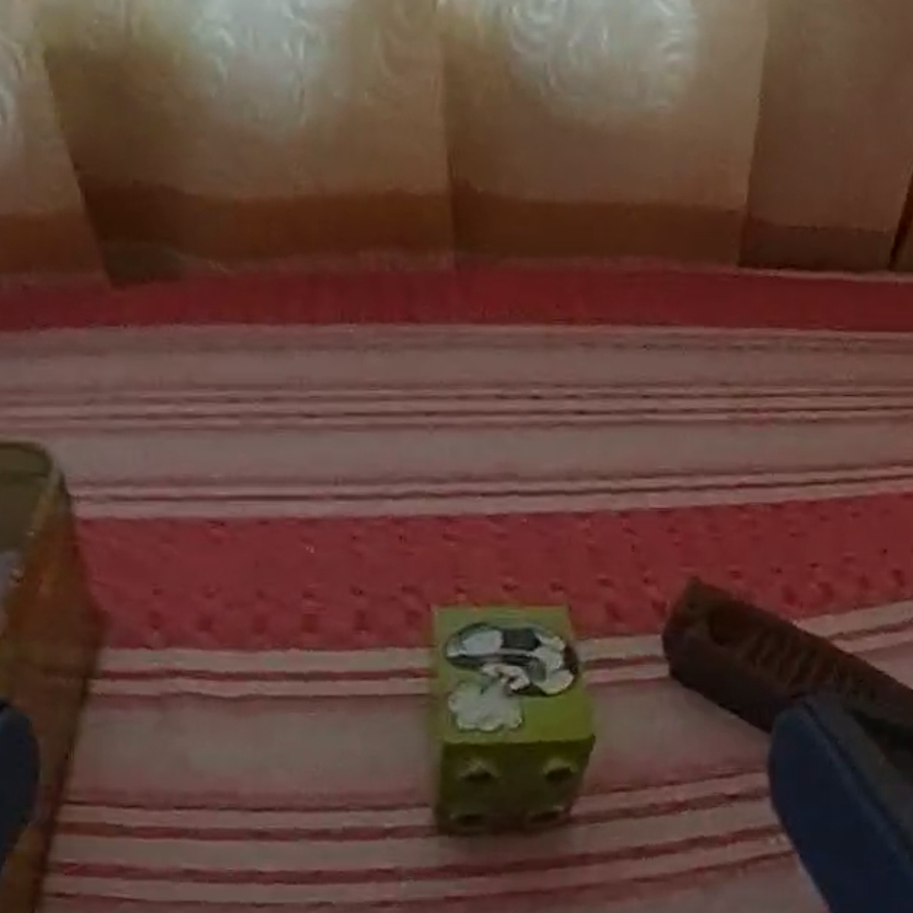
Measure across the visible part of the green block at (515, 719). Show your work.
Real size: about 3.2 cm
Edges: (434, 719), (591, 719)
Size in pixels = 591 - 434 = 157 px
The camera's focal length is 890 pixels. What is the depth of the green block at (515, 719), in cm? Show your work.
Distance from the camera = focal length * real size / size in pixels = 890 * 3.2 / 157 = 18.1 cm
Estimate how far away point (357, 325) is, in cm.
35.9
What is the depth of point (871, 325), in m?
0.386
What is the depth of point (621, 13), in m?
0.336
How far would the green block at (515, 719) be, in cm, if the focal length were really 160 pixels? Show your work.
Distance from the camera = focal length * real size / size in pixels = 160 * 3.2 / 157 = 3.3 cm
